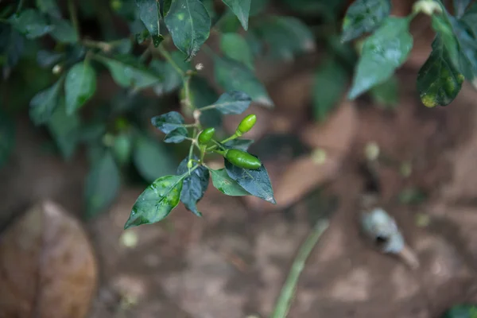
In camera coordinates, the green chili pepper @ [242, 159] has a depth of 31.6 centimetres.
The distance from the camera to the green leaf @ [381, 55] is 38.9 centimetres.
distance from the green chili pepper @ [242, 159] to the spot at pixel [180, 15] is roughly 8.2 centimetres
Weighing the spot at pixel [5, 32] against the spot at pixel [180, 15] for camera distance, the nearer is the spot at pixel [180, 15].
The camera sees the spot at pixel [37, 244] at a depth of 48.2 centimetres.
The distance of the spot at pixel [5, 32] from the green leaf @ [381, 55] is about 23.5 centimetres.
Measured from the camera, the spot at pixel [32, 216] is 49.4 centimetres away.
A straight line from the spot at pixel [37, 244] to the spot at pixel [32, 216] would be 2.4 centimetres long.
